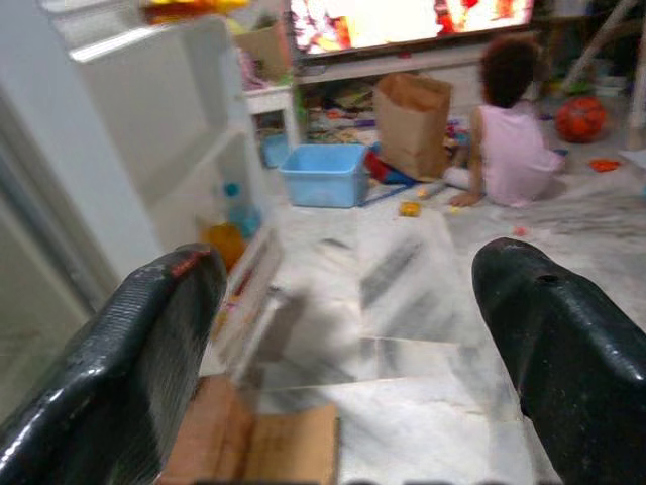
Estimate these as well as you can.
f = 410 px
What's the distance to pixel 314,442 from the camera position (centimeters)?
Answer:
about 84.3 centimeters
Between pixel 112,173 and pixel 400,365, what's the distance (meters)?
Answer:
about 0.760 meters
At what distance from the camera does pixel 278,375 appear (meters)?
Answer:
about 1.004 meters
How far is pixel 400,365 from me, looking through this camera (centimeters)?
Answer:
about 98.1 centimeters
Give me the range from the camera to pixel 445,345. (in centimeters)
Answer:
about 100.6 centimeters
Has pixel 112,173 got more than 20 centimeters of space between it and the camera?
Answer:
yes
